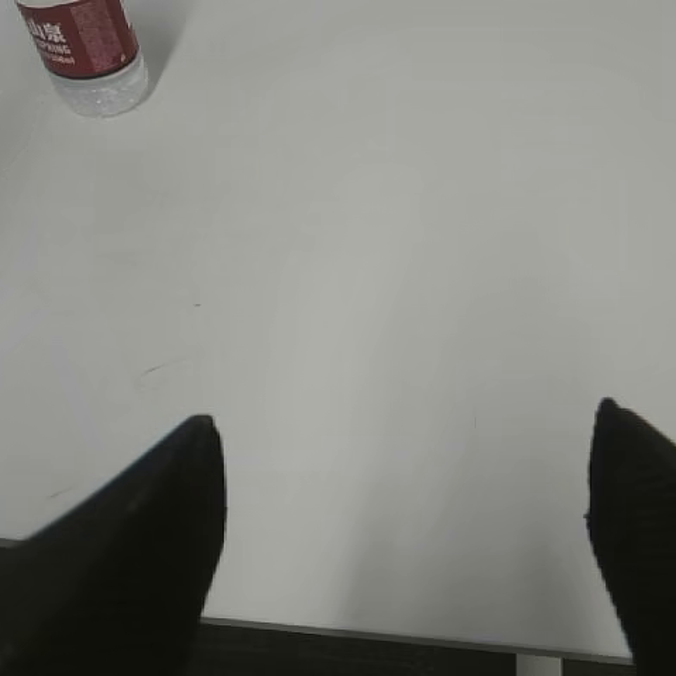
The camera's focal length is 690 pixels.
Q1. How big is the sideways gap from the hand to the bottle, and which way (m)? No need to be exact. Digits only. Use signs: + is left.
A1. +0.19

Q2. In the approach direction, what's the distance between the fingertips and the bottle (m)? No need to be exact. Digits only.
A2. 0.36

